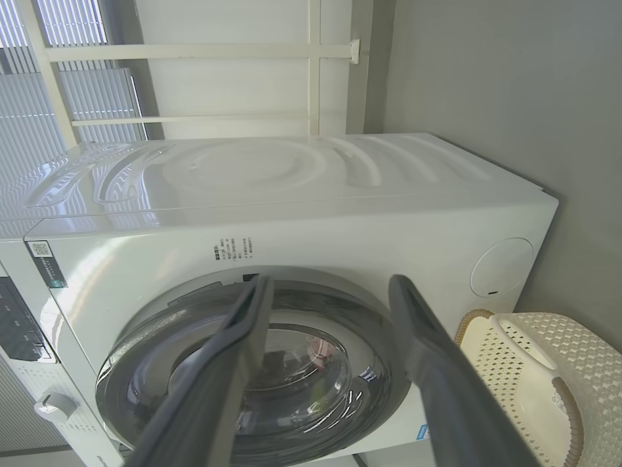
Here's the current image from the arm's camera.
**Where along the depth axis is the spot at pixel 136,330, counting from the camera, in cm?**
Estimated at 36.9 cm.

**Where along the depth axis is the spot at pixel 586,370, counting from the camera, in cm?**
Estimated at 33.9 cm.

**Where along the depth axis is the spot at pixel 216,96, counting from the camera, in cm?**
Estimated at 105.3 cm.

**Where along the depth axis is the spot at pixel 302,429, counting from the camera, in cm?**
Estimated at 58.2 cm.

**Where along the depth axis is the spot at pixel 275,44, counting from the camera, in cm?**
Estimated at 96.7 cm.

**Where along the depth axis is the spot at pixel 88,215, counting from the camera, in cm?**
Estimated at 37.7 cm.

